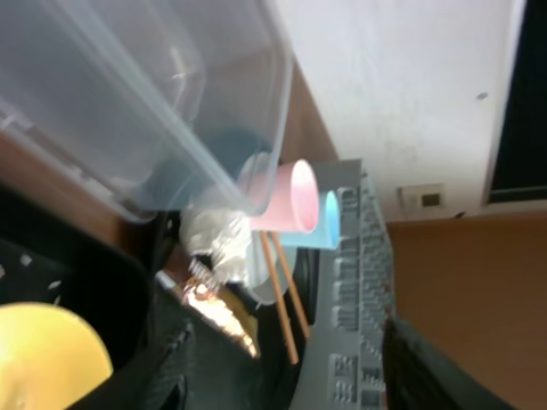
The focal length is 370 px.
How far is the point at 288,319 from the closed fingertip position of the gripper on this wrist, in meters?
0.413

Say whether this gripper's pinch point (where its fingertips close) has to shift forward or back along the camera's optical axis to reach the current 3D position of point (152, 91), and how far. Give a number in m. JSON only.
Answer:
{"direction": "forward", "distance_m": 0.064}

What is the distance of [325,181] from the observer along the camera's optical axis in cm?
68.9

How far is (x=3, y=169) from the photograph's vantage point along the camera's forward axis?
0.671ft

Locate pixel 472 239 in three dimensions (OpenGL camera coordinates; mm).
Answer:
(625, -109, -1129)

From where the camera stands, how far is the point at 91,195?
0.253 m

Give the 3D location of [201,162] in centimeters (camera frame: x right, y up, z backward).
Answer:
(-3.7, 2.2, -19.5)

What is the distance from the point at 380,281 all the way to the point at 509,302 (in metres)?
0.455

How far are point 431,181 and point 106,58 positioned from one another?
1.010 m

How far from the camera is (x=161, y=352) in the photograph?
2.93 inches

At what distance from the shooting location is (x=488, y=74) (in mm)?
679

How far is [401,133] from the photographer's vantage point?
0.861m

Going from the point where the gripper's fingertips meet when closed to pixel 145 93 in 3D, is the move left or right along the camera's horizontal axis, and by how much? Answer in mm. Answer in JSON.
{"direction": "left", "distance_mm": 58}

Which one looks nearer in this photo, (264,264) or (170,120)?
(170,120)

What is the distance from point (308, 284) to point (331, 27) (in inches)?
17.25

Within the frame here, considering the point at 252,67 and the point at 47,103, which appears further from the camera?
the point at 252,67

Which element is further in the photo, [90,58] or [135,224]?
[135,224]

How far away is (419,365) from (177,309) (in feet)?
0.918

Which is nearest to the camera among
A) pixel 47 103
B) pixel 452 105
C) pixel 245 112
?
pixel 47 103

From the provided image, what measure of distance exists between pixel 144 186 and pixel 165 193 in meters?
0.019

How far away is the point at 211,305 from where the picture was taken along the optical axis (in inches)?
13.36

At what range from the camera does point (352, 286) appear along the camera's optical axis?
584 millimetres

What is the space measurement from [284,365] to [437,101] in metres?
0.600

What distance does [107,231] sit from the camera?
26.5 cm

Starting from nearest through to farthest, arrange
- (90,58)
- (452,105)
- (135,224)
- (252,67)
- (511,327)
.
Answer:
(90,58) < (135,224) < (252,67) < (452,105) < (511,327)

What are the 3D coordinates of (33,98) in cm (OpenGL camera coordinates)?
(-12.5, 5.5, -19.7)

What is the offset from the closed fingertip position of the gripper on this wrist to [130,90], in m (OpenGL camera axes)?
(-0.064, 0.082, -0.063)
